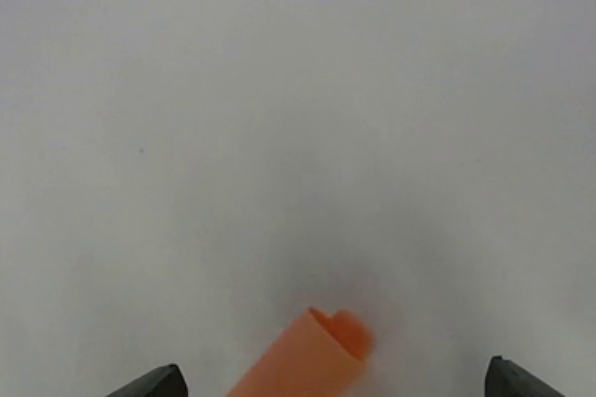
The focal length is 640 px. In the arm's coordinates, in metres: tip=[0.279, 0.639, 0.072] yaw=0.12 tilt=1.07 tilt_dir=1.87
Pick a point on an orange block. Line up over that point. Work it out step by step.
Orange block: pixel (312, 362)
Spot straight below the gripper: (373, 380)
Offset right in the picture ≈ -0.014 m
Offset up in the picture ≈ 0.005 m
Picture right, in the arm's axes = (cos(yaw), sin(yaw)) = (cos(0.12), sin(0.12)) = (0.993, 0.120)
Picture up, in the arm's axes = (-sin(yaw), cos(yaw)) = (-0.120, 0.993)
Move = offset right × picture right + offset up × picture up = -0.014 × (0.993, 0.120) + 0.005 × (-0.120, 0.993) = (-0.015, 0.003) m
New position = tip + move = (0.279, 0.639) + (-0.015, 0.003) = (0.264, 0.642) m
Length of the move = √((-0.015)² + 0.003²) = 0.015 m
Already lined up (within 0.02 m)? 0.015 < 0.02, so yes
